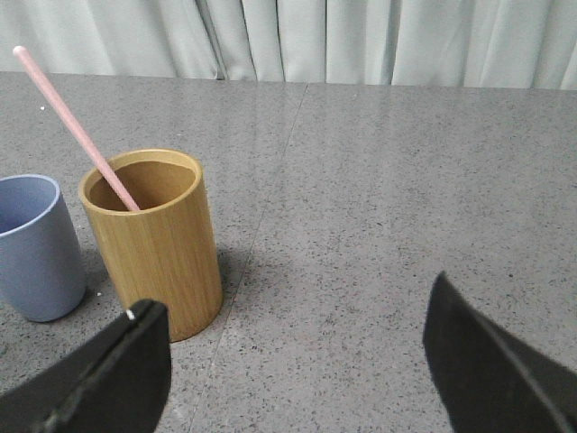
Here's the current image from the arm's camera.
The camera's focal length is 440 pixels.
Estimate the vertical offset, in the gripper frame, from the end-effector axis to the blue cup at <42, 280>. 10.1 cm down
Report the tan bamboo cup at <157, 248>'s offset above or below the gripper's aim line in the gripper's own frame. 6.1 cm down
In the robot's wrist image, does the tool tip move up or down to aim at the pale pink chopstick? Up
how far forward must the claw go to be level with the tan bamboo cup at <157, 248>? 17.1 cm
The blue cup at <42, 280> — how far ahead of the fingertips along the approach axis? 20.0 cm
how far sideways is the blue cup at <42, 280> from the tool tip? 18.9 cm to the left
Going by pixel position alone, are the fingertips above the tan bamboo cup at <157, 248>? No
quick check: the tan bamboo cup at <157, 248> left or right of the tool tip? Left
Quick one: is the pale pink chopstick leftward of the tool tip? Yes
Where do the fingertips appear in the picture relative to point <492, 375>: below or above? Above
